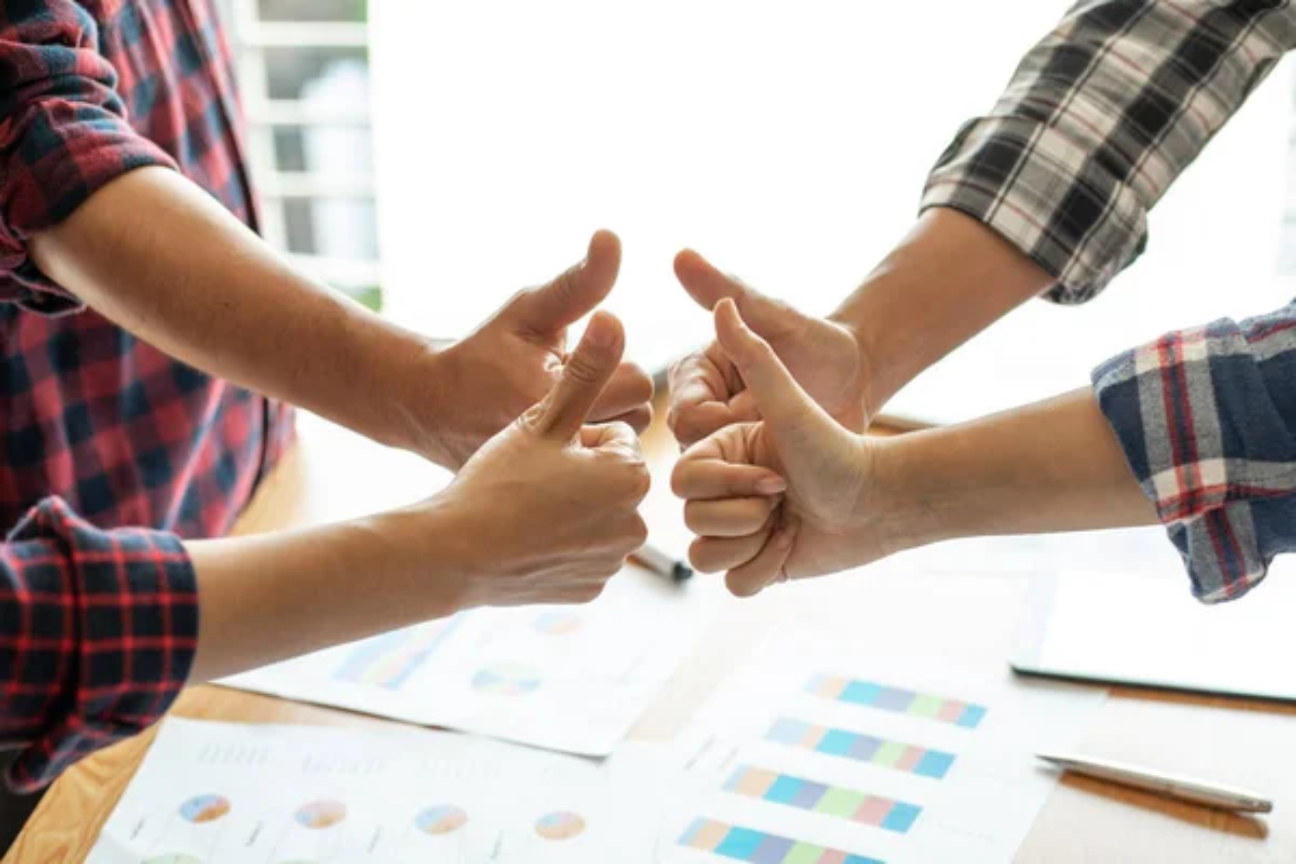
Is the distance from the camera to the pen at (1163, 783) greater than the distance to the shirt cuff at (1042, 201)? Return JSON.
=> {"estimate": false}
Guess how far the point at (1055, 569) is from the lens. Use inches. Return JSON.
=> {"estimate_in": 55.1}
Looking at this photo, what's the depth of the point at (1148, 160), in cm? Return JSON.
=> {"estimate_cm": 141.7}
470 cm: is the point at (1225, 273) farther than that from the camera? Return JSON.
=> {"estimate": false}
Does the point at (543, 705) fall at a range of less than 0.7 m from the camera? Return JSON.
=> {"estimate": false}
